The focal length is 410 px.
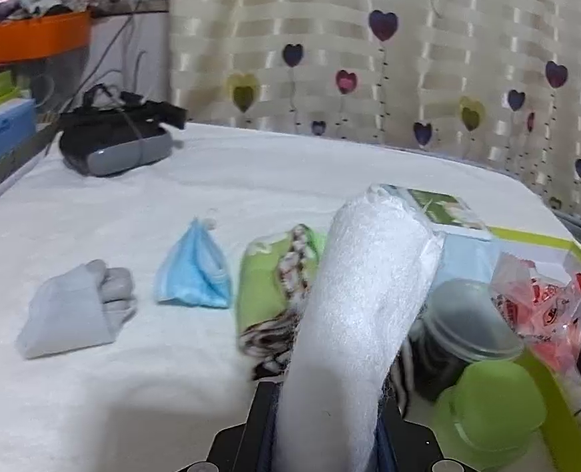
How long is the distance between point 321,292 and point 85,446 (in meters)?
0.176

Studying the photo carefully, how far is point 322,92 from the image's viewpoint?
2.482 ft

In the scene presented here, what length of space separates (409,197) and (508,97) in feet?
1.902

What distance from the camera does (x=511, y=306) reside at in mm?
108

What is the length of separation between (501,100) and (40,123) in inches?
34.13

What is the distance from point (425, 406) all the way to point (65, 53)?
0.864 metres

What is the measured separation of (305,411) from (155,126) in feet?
1.590

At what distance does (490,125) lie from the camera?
2.601 feet

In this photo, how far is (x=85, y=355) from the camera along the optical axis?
241mm

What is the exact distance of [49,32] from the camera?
58.2 cm

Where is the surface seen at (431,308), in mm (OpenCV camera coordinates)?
(84, 42, 232)

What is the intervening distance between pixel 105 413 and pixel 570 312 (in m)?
0.236

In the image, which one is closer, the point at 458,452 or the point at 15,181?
the point at 458,452

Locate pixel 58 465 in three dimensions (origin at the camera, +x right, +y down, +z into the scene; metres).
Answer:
(-0.130, 0.119, 0.172)

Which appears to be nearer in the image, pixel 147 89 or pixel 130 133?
pixel 130 133

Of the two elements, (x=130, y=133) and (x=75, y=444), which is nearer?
(x=75, y=444)

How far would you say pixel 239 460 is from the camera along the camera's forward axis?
7.8cm

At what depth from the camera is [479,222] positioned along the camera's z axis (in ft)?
1.035

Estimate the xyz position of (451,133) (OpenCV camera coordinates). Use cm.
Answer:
(34.0, -22.6, 81.5)

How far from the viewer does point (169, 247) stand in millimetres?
353

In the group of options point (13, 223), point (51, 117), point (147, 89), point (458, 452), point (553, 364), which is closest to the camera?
point (553, 364)

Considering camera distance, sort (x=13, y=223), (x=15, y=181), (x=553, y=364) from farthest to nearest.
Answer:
1. (x=15, y=181)
2. (x=13, y=223)
3. (x=553, y=364)

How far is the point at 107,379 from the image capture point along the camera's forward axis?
0.747ft
